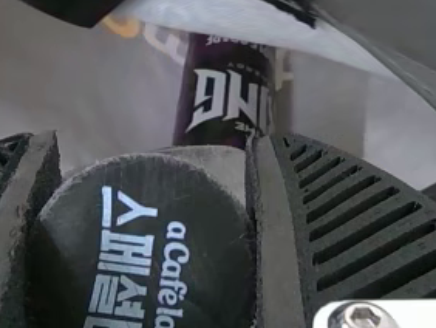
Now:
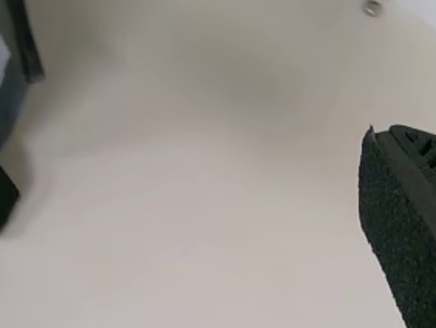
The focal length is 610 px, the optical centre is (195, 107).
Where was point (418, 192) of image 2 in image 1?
on the gripper
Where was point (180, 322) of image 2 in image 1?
out of view
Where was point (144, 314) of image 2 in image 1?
out of view
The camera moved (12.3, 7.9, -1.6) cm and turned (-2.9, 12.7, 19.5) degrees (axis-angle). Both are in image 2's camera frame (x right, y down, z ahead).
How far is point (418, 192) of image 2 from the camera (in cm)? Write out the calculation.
Match in image 1: it moves with the camera, so can't triangulate
Depth ~ 9.3 cm
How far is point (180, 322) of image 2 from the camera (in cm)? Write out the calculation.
Match in image 1: out of view, so can't triangulate
Depth ~ 36.4 cm
